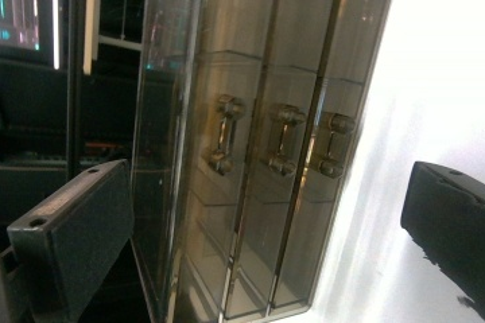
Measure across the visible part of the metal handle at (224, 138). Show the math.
True size ≈ 3.6 cm
Endpoints: (217, 172), (233, 98)
Size in pixels = √((233 - 217)² + (172 - 98)²) = 76 px
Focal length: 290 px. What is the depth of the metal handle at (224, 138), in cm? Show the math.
Depth = focal length × true size / size in pixels = 290 × 3.6 / 76 = 13.7 cm
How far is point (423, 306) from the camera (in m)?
0.139
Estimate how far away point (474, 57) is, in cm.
12.1
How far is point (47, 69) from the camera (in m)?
1.413
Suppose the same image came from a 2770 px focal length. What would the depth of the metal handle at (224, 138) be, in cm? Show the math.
Depth = focal length × true size / size in pixels = 2770 × 3.6 / 76 = 131.2 cm
